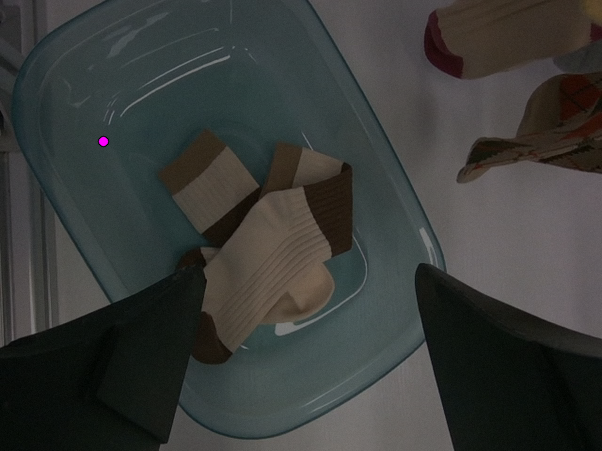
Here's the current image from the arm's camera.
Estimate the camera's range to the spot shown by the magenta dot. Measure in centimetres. Roughly 34.0 centimeters.
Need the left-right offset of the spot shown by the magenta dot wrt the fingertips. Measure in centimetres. That's 19.1 centimeters to the left.
